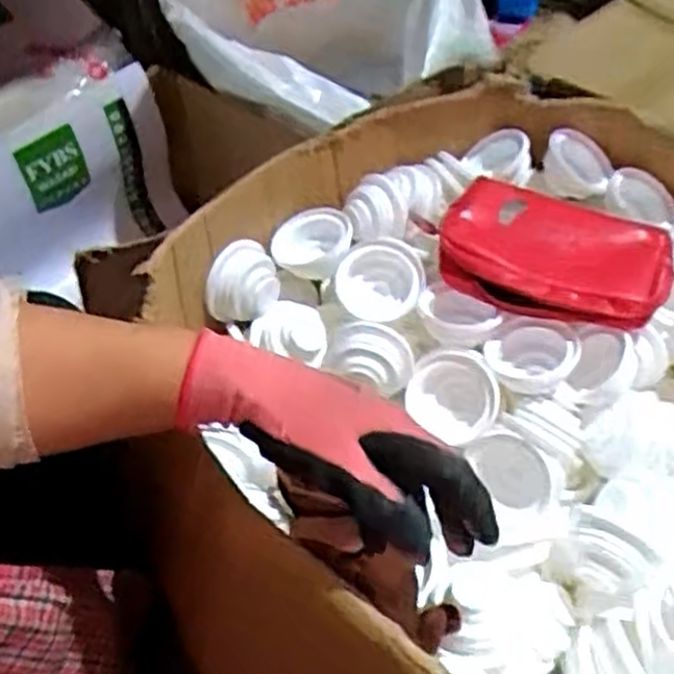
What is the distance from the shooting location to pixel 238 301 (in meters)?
0.64

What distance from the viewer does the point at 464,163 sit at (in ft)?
2.41

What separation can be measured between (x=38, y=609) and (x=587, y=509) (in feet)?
1.25

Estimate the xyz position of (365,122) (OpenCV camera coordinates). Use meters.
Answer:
(0.026, -0.200, 0.726)

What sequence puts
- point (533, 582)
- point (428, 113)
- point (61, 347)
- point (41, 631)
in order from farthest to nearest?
point (428, 113) → point (533, 582) → point (41, 631) → point (61, 347)

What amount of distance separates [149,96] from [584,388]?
667 mm

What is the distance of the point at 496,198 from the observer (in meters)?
0.70

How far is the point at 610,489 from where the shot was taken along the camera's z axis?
2.077 feet

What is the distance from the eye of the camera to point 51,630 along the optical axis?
489mm

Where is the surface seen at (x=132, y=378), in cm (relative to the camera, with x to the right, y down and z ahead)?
(-10.4, 2.1, 40.2)

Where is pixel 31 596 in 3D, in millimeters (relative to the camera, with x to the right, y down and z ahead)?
(-179, 152, 466)

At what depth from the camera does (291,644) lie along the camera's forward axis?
0.47 metres

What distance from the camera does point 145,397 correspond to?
0.40 meters

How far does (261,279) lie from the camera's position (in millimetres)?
655

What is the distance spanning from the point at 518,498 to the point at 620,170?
0.34m

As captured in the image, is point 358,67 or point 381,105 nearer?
point 381,105

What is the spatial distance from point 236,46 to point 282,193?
0.27 meters

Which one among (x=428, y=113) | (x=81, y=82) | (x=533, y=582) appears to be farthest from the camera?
(x=81, y=82)

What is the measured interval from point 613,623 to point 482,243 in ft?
1.01

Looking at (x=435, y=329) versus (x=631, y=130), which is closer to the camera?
(x=435, y=329)

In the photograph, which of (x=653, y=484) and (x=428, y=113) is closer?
(x=653, y=484)

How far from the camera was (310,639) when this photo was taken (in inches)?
17.85

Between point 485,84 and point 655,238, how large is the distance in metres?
0.21
